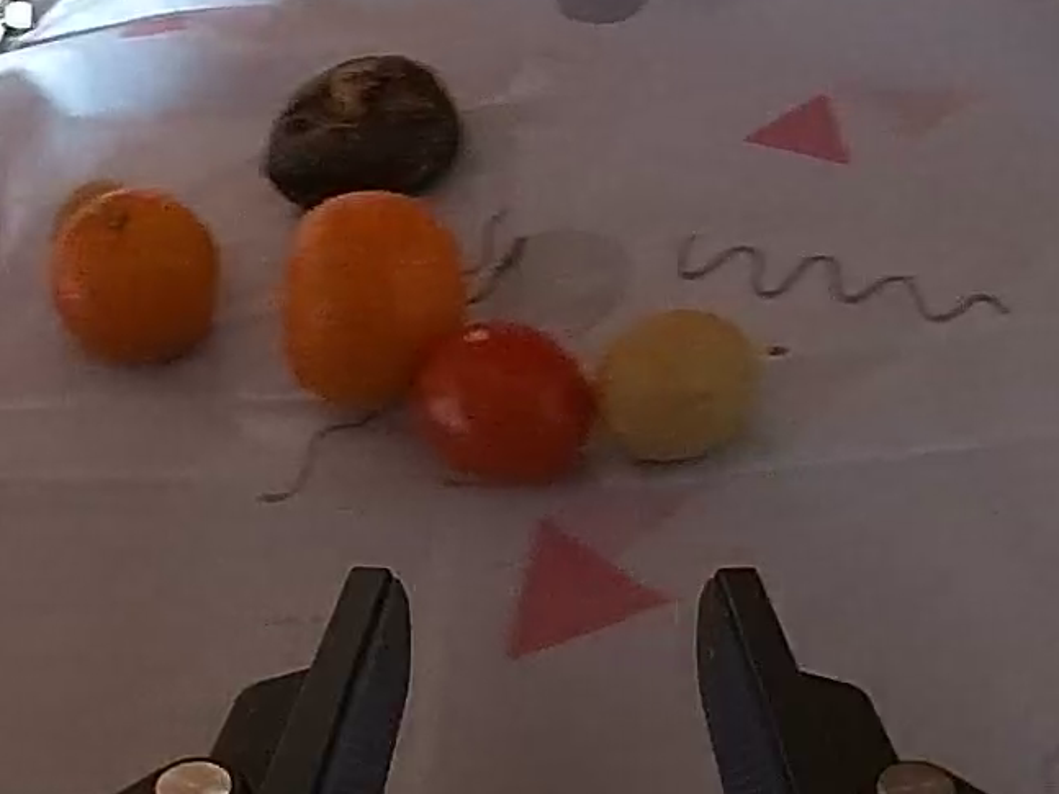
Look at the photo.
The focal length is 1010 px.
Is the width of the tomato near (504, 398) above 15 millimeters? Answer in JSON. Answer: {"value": true}
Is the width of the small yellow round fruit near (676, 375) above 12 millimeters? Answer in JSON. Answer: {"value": true}
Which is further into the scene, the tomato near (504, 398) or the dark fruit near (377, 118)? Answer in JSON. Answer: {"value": "dark fruit"}
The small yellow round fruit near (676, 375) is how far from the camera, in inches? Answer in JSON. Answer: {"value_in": 6.5}
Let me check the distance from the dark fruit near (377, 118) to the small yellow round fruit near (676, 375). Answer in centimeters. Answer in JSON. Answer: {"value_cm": 10.4}
